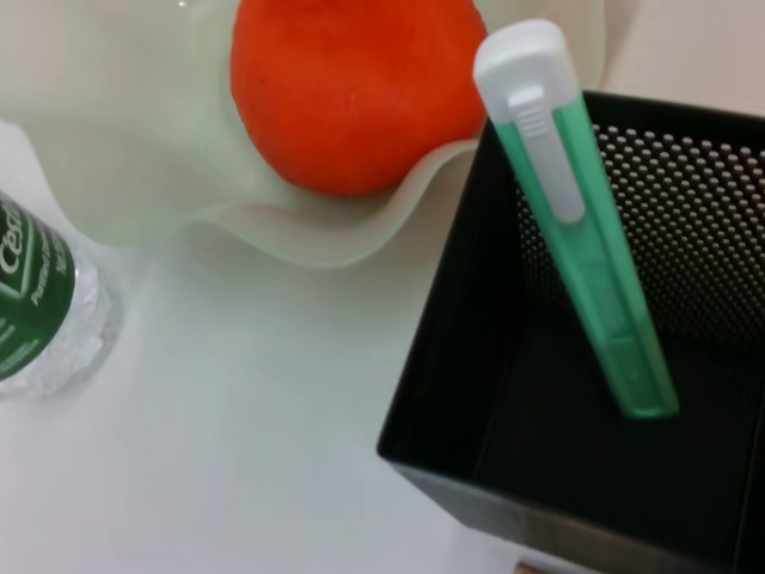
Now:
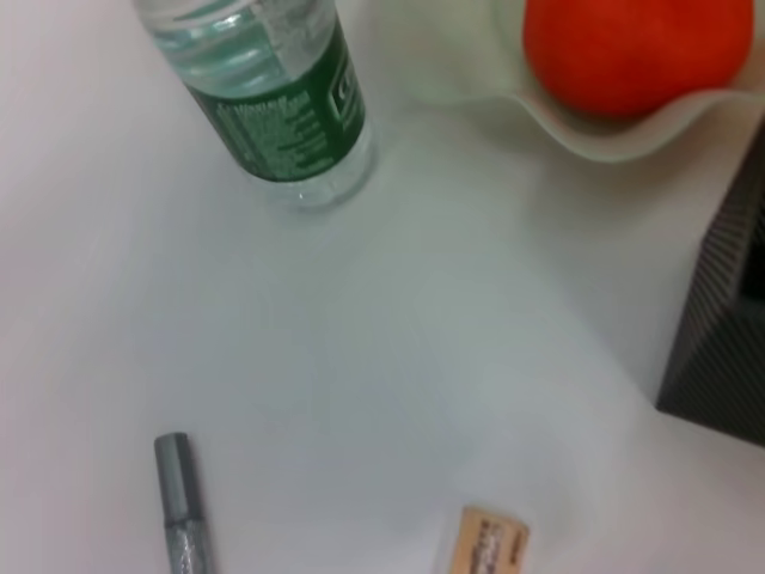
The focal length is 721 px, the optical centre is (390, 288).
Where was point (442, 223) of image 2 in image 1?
[212, 367]
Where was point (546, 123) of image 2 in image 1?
[265, 236]
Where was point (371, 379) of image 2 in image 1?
out of view
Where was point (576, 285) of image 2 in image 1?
[380, 402]
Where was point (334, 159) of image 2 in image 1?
[41, 339]
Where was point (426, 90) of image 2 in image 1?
[122, 229]
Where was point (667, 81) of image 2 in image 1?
[404, 144]
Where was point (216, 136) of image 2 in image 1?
out of view
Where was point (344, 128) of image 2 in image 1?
[36, 301]
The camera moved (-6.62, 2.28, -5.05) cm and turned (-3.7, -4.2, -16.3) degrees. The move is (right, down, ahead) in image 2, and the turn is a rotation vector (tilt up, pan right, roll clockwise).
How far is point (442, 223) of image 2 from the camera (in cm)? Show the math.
In image 1: (212, 367)
Lens distortion: small
Corrected for the turn = (212, 367) rotated by (3.7, 4.2, 16.3) degrees = (259, 275)
Shift in x = 259 - 442 = -183 px
Pixels from centre = 259 - 390 = -131 px
Depth = (focal length * move right - pixels from centre * move ahead) / shift = (721 * (-6.62) - (-131) * (-5.05)) / (-183) = (-4773.02 - 661.55) / (-183) = -5434.57 / (-183) = 29.7 cm
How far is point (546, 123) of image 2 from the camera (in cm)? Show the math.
In image 1: (265, 236)
Lens distortion: small
Corrected for the turn = (265, 236) rotated by (3.7, 4.2, 16.3) degrees = (343, 165)
Shift in x = 343 - 546 = -203 px
Pixels from centre = 343 - 390 = -47 px
Depth = (focal length * move right - pixels from centre * move ahead) / shift = (721 * (-6.62) - (-47) * (-5.05)) / (-203) = (-4773.02 - 237.35) / (-203) = -5010.37 / (-203) = 24.7 cm
